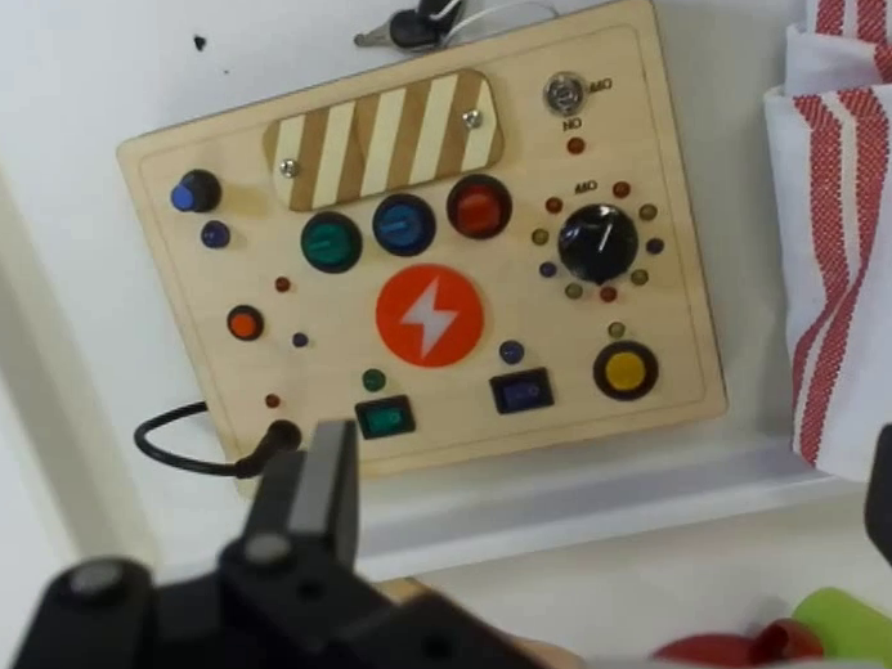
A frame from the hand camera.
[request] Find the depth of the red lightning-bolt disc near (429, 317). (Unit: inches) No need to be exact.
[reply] About 14 in from the camera.
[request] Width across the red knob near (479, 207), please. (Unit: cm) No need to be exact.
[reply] roughly 2 cm
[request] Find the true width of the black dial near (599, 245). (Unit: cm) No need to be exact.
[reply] Maybe 3 cm.
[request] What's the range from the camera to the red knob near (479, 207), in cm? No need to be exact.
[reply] Its depth is about 32 cm.
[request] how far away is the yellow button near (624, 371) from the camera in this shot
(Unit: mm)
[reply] The yellow button near (624, 371) sits about 338 mm away.
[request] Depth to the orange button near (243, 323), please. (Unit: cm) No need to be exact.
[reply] Its depth is about 35 cm.
